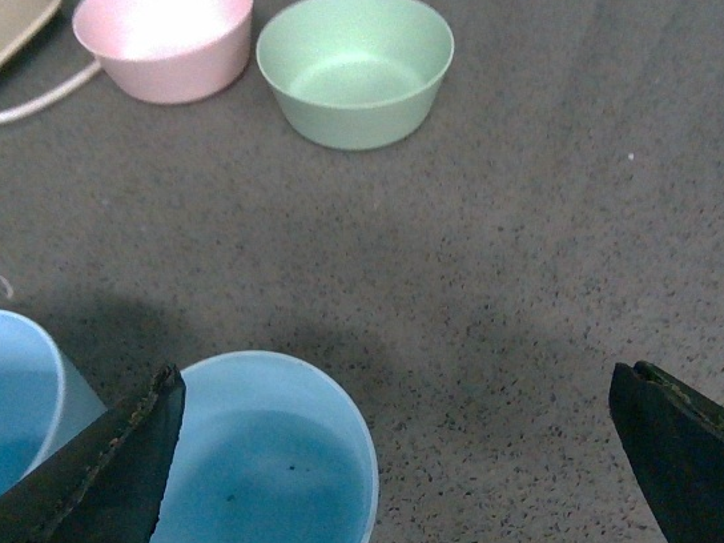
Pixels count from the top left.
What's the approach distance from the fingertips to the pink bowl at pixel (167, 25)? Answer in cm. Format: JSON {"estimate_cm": 34.4}
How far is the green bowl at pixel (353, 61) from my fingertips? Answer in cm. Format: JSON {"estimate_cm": 31.1}
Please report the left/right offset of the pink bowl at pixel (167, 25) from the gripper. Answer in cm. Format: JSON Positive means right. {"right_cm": -13.7}
